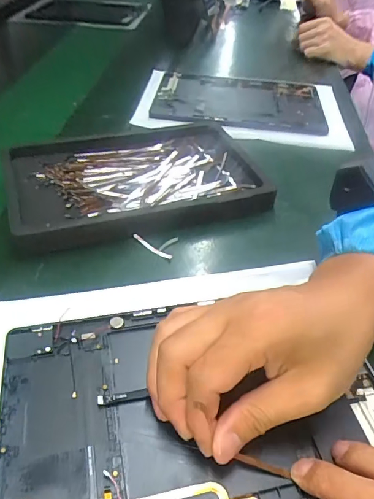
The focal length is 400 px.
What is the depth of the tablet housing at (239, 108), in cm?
55.7
